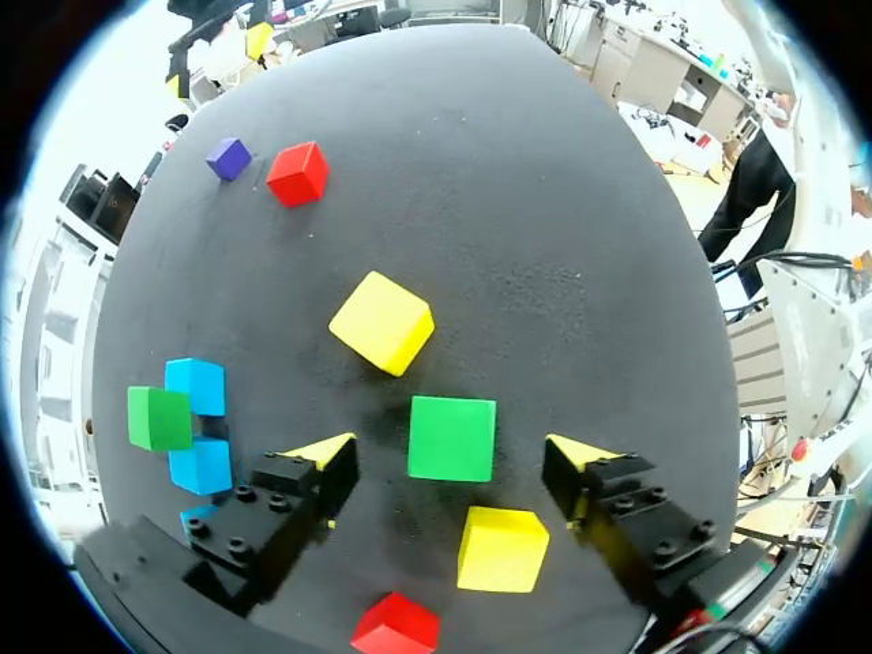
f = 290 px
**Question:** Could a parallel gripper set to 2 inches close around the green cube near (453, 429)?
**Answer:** yes

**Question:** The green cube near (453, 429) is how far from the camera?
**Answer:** Depth: 3.8 inches.

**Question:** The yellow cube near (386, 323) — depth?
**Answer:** Estimated at 4.2 inches.

